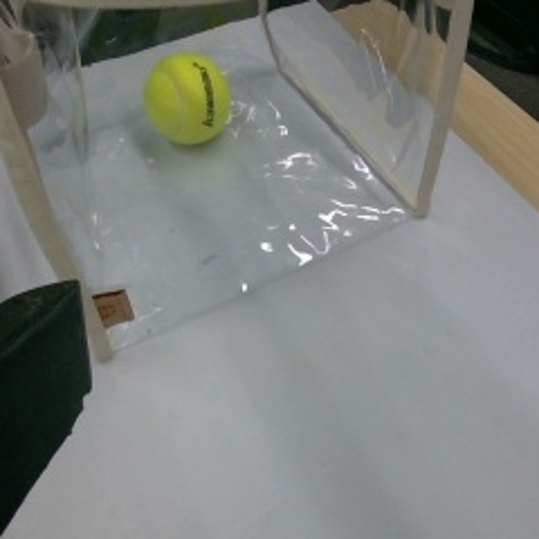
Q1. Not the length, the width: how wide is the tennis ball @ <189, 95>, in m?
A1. Looks like 0.063m.

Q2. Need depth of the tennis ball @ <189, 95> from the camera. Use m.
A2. Approximately 0.352m.

